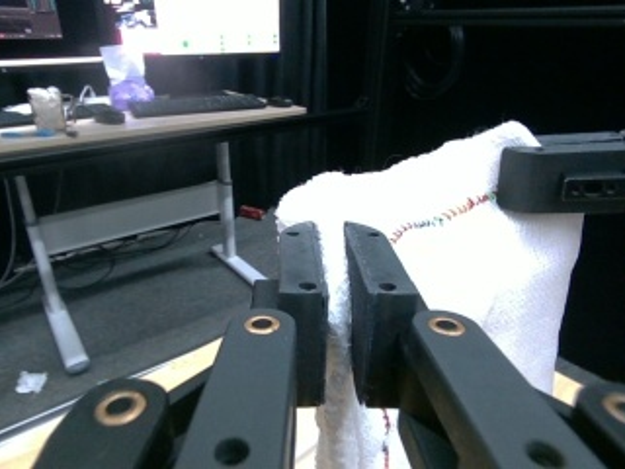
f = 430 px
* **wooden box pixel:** not in the image
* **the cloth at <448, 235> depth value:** 13.5 cm
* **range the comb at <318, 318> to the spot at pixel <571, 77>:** not in frame
